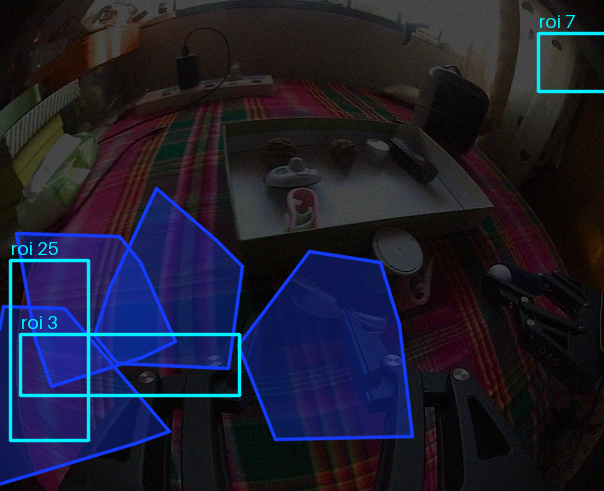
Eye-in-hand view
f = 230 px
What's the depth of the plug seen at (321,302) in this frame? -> Approx. 129 millimetres
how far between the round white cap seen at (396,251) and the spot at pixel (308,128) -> Approx. 165 millimetres
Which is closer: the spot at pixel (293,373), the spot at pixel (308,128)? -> The spot at pixel (293,373)
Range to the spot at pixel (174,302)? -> Approx. 128 millimetres
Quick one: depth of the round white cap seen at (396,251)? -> Approx. 129 millimetres
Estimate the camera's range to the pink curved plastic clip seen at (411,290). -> Approx. 137 millimetres
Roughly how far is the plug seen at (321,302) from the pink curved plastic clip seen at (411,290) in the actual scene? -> Approx. 60 millimetres
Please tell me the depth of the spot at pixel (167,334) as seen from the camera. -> Approx. 117 millimetres
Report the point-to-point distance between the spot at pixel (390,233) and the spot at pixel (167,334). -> Approx. 149 millimetres
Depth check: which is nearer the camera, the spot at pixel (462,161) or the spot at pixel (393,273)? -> The spot at pixel (393,273)
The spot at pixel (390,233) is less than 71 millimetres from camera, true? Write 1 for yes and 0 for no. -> 0
